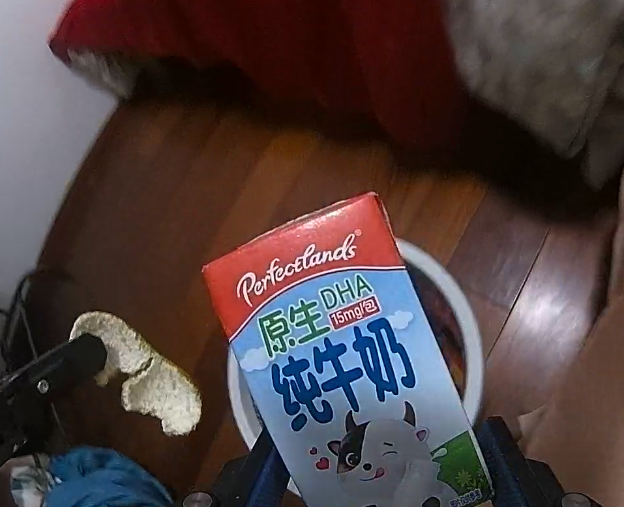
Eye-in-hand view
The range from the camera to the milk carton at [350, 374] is 9.0cm.
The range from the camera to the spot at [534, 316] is 50.6cm.
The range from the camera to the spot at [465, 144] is 65.2cm.
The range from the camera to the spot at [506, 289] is 53.9cm.
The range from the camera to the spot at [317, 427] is 9.0cm.
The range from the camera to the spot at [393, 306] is 9.0cm.
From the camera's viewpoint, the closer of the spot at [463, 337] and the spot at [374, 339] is the spot at [374, 339].
